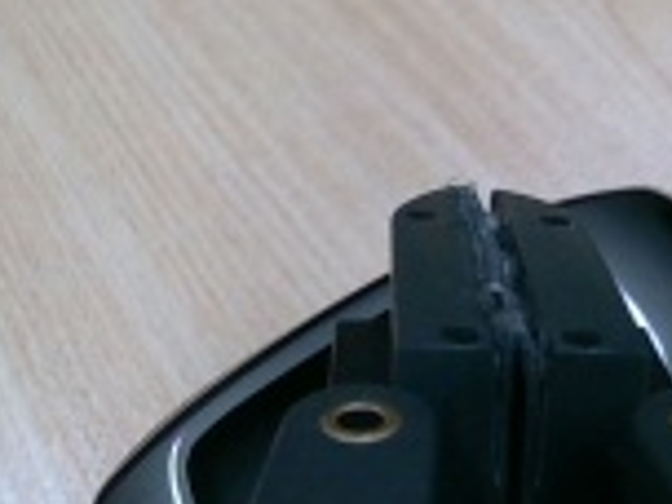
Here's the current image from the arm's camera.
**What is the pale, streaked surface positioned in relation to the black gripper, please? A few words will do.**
Behind or beneath the gripper

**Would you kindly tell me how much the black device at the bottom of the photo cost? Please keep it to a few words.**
Sorry, the photo can't tell

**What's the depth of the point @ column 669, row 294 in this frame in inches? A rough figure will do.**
4

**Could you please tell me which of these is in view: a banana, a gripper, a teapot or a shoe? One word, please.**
Gripper

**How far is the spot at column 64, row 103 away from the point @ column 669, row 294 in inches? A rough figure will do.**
5

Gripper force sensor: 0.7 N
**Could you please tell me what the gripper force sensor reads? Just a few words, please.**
It reads 0.7 N

